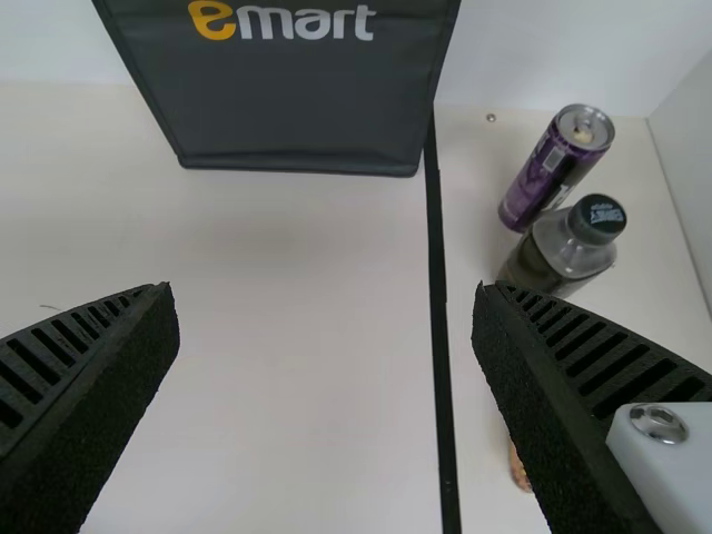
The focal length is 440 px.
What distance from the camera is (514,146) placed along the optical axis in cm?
57.7

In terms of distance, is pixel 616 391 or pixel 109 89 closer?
pixel 616 391

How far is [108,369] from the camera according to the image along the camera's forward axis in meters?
0.08

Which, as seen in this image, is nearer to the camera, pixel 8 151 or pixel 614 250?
pixel 614 250

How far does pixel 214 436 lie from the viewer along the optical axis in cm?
40.5

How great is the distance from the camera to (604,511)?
2.21 inches

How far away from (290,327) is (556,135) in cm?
31.6

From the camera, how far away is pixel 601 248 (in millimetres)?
346

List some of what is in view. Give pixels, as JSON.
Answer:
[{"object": "tin", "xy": [520, 467]}]

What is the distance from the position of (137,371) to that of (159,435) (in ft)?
1.20

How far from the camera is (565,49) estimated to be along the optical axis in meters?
0.52

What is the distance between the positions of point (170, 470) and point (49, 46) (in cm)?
52.5

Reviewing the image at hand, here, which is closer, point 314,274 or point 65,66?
point 314,274

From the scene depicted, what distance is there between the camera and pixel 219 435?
1.331ft

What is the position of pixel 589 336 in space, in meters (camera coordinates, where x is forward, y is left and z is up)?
(0.087, -0.047, -0.014)

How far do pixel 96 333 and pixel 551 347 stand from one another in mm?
92

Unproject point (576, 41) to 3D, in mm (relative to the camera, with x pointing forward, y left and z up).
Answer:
(514, -262, 267)

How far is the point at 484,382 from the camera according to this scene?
0.44 m
